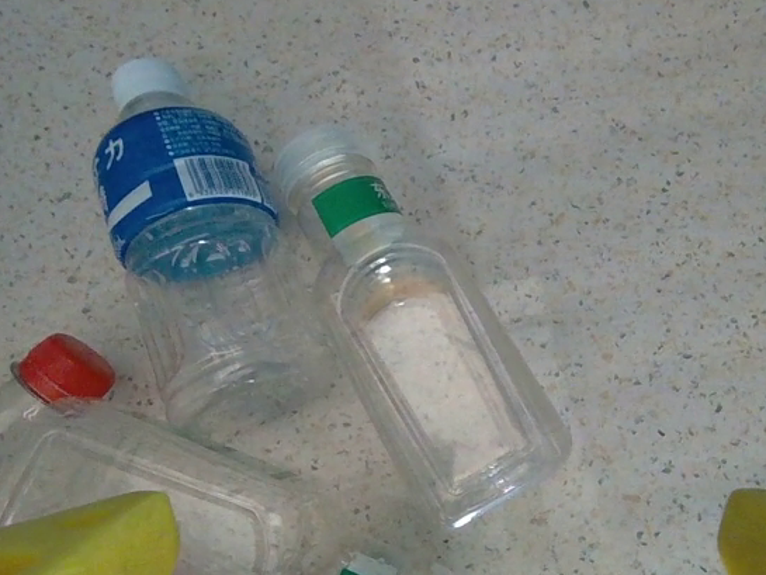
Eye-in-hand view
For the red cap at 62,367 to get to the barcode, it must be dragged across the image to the right.
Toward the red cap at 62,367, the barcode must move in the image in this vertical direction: down.
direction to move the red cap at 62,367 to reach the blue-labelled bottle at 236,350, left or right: right
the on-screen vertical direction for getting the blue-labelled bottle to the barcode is up
